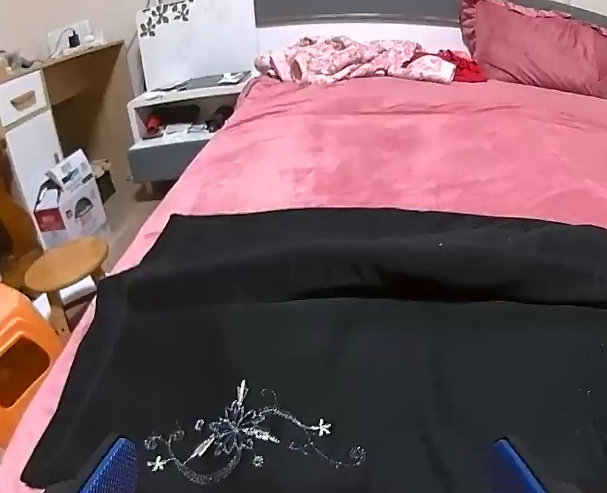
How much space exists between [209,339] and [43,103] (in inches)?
54.86

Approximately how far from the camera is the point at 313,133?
0.787 m

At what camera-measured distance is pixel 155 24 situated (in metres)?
1.626

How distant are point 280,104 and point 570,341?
2.974ft

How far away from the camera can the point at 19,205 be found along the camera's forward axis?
1.156 m

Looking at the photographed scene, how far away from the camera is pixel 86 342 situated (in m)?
0.343

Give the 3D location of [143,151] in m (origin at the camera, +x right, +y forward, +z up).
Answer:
(-0.629, 1.610, 0.397)

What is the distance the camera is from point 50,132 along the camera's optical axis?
1.303 meters

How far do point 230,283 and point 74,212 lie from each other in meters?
1.208

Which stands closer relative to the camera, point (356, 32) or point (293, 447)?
point (293, 447)

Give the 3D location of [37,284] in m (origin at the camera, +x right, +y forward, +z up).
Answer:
(-0.635, 0.886, -0.064)

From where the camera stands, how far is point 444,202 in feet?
1.668

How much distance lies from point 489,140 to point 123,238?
126.5cm

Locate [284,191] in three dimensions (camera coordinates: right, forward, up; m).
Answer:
(-0.026, 0.565, 0.073)

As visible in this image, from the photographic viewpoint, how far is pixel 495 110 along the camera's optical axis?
97.5 cm

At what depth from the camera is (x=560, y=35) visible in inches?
54.14

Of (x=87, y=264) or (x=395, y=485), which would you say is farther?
(x=87, y=264)

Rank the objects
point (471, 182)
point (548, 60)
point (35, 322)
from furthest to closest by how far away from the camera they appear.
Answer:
point (548, 60)
point (35, 322)
point (471, 182)

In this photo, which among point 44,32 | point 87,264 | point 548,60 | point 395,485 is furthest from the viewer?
point 44,32

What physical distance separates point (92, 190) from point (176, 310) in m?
1.280

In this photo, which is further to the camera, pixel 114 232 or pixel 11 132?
pixel 114 232

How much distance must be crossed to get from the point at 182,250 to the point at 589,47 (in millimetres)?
1809

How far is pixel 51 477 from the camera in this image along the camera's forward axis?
22.5 centimetres
